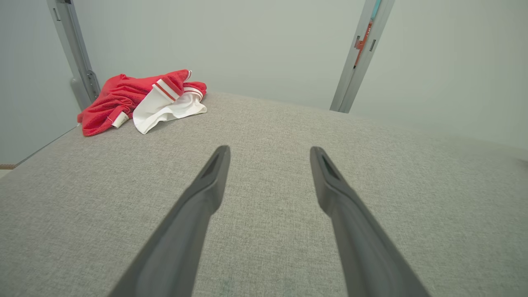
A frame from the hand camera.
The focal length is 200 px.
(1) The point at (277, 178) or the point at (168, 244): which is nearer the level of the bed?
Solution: the point at (277, 178)
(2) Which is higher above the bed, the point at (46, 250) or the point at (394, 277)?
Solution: the point at (394, 277)
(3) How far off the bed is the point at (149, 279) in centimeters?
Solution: around 12.6 cm
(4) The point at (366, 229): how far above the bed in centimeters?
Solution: around 13.4 cm
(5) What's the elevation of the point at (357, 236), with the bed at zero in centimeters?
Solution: around 13.3 cm
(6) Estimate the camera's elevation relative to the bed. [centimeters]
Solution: around 19.0 cm
